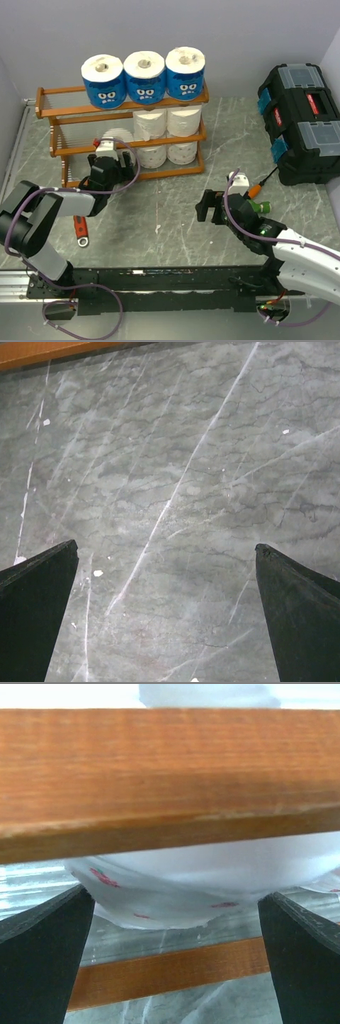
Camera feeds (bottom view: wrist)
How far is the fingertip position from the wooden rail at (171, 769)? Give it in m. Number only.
0.112
